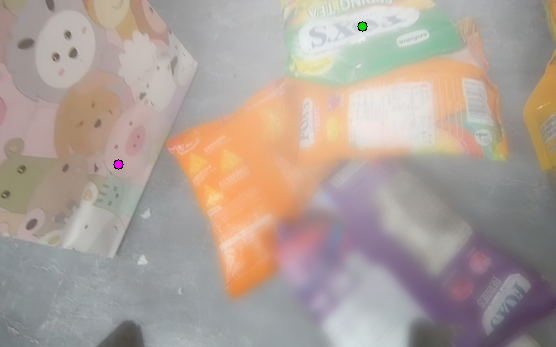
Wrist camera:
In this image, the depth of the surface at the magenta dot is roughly 29.3 cm.
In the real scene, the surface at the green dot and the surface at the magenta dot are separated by 23.9 cm, point to point.
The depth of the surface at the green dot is 26.5 cm.
